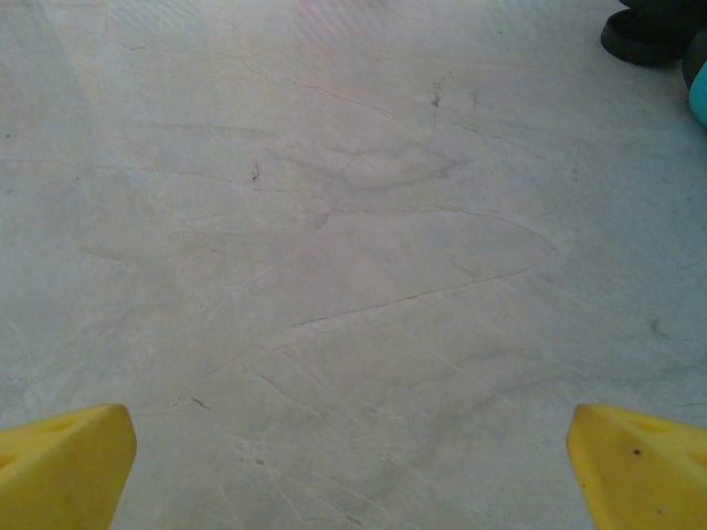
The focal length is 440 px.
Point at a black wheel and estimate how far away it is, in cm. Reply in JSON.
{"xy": [632, 38], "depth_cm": 28.3}
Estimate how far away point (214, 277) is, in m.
0.168
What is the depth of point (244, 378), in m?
0.145
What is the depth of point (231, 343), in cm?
15.2
